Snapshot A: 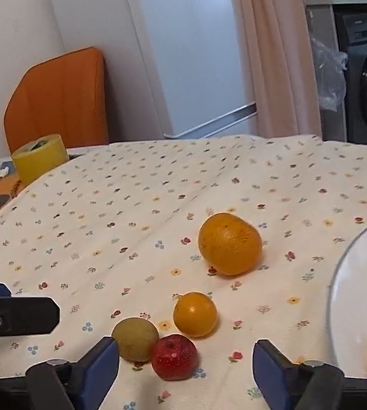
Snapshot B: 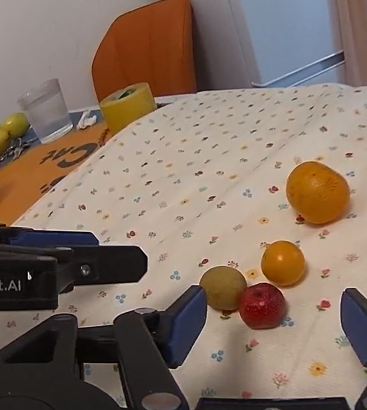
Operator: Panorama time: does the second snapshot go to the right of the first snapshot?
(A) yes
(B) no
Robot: (B) no
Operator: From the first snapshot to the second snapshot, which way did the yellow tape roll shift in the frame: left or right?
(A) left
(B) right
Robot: (B) right
